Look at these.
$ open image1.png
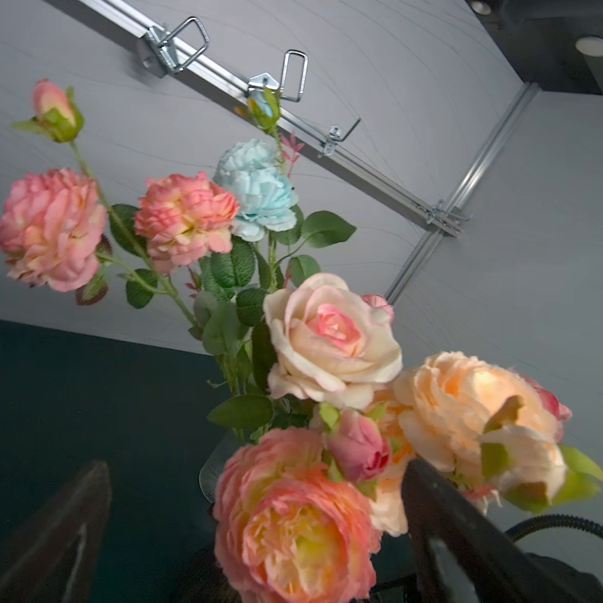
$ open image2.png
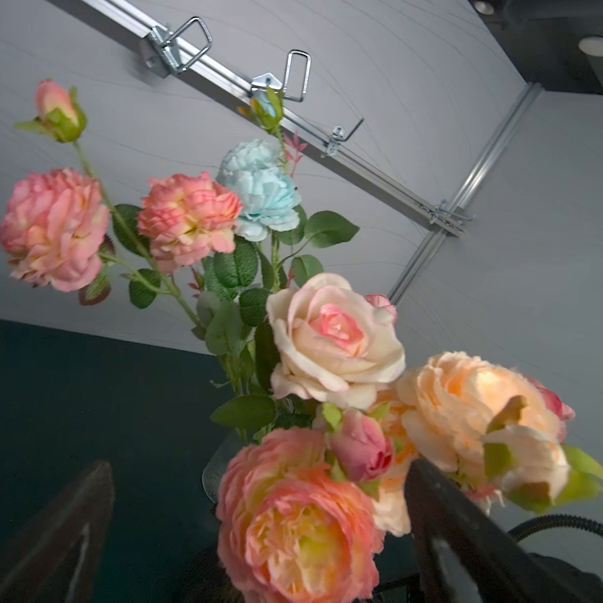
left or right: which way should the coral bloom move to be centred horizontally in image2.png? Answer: right
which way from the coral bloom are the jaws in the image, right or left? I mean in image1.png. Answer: right
